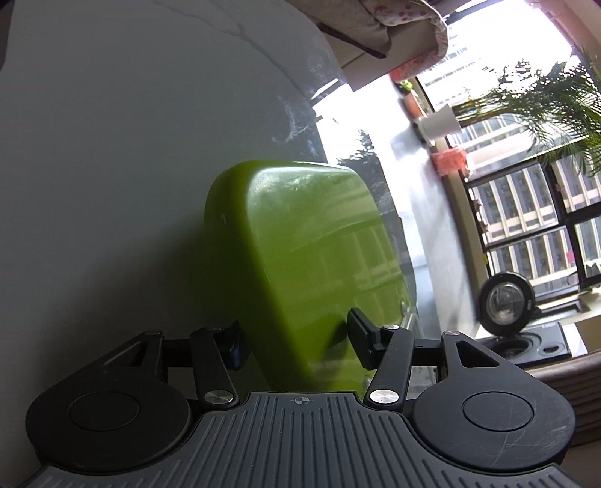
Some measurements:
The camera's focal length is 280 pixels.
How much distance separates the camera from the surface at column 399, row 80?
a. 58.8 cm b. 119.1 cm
b.
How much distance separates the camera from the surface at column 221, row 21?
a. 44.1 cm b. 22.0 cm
b.
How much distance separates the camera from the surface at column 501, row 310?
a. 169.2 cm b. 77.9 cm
a.
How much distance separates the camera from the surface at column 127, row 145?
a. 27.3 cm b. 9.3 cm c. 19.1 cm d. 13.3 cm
d.
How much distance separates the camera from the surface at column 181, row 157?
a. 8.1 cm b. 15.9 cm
b.
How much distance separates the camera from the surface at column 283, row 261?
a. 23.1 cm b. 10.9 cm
b.
